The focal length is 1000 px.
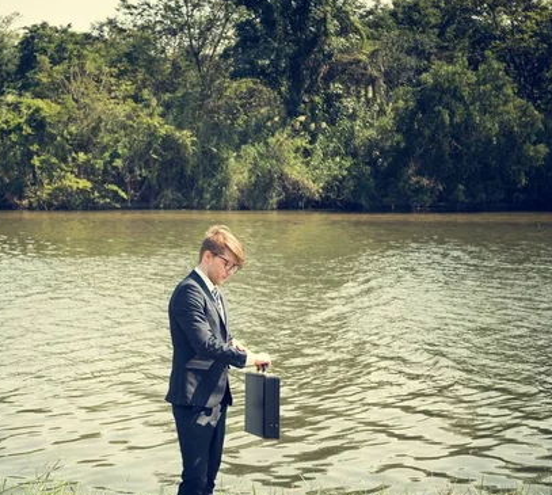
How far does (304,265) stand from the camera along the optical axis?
1048 inches

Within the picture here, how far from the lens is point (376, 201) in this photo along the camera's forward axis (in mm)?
48549

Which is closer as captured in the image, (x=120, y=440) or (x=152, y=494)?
(x=152, y=494)

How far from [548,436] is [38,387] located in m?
6.44

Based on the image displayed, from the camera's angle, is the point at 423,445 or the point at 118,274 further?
the point at 118,274

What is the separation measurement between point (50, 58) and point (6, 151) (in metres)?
16.2

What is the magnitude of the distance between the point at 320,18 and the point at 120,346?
37882 millimetres

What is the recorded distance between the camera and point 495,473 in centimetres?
968

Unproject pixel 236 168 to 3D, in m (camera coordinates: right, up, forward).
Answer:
(-1.92, 3.85, 48.76)

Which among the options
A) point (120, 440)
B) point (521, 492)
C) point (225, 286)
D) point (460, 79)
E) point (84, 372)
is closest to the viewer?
point (521, 492)

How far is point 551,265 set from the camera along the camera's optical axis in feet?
86.0

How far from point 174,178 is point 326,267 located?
2500cm

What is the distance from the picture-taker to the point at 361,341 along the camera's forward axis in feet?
55.1

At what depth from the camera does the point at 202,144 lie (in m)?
50.2

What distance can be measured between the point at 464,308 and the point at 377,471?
10.5m

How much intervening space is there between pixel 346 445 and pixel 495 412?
7.78 ft

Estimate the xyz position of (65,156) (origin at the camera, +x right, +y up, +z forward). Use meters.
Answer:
(-10.32, 4.46, 48.54)

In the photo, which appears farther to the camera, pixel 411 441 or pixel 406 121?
pixel 406 121

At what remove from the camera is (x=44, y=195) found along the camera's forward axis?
47423mm

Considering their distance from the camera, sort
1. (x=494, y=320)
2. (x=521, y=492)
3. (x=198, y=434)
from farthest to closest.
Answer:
(x=494, y=320) → (x=521, y=492) → (x=198, y=434)

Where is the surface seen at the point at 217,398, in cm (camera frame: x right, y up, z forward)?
(-36, -91, 611)

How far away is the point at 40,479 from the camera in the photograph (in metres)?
8.92

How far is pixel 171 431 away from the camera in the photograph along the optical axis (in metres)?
11.1
